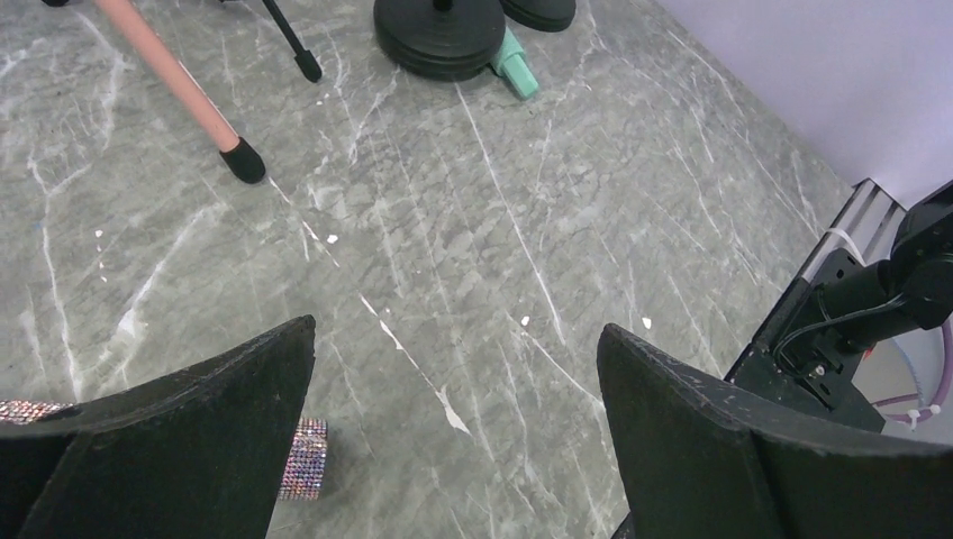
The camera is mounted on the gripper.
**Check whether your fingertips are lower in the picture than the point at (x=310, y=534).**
no

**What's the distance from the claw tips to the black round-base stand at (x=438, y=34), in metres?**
0.344

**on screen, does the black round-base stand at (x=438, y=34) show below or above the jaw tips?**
above

